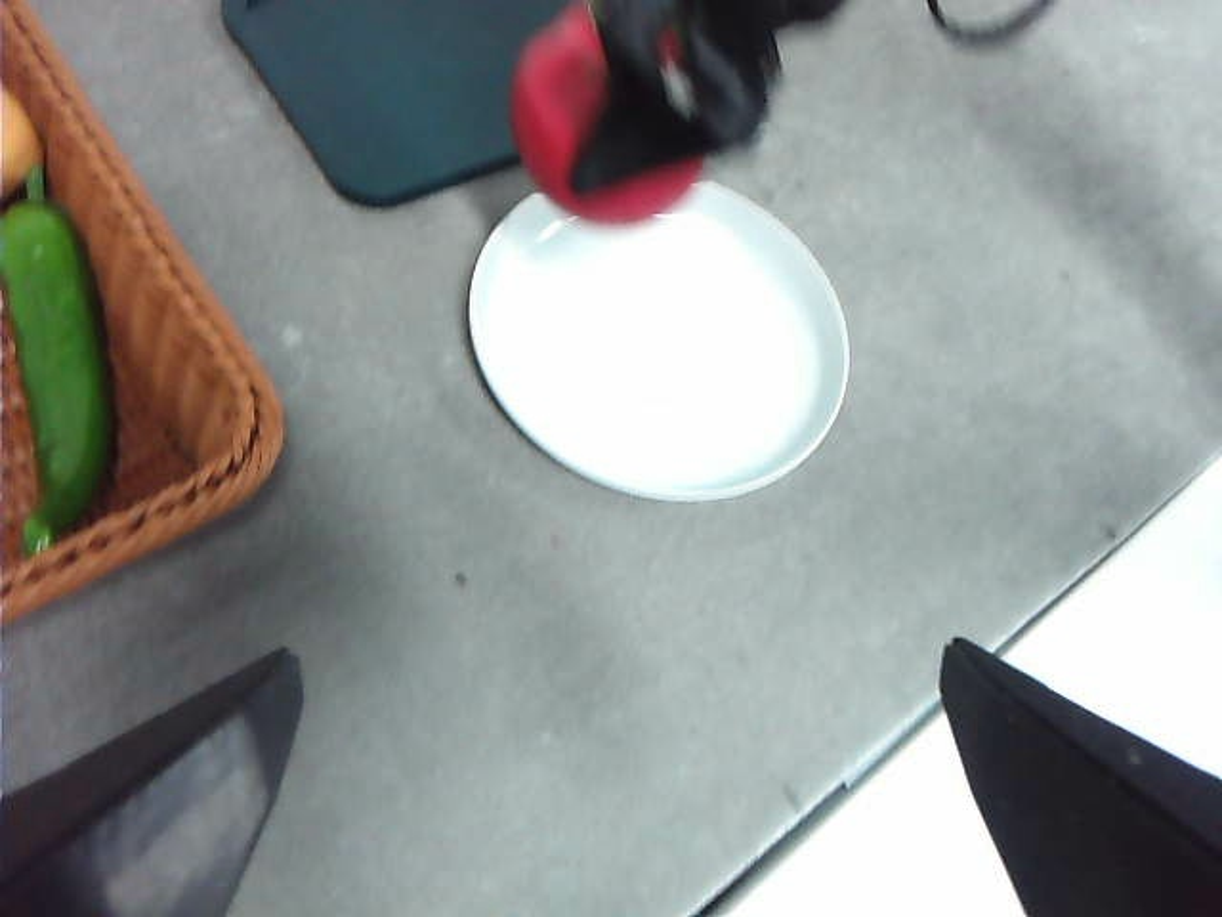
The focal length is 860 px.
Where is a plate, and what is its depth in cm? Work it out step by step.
Pixel: (669, 365)
Edges: (476, 359), (847, 331)
Size in pixels = √((847 - 476)² + (359 - 331)²) = 372 px
Physical size ≈ 18.6 cm
Distance from the camera = focal length × physical size / size in pixels = 860 × 18.6 / 372 = 43.0 cm
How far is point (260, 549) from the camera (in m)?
0.350
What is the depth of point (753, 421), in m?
0.419
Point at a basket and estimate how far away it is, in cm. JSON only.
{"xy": [182, 365], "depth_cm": 32.6}
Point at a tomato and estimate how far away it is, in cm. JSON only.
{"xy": [564, 125], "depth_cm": 31.1}
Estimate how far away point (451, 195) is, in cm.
44.7
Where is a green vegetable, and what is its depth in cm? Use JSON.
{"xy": [58, 365], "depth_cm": 32.7}
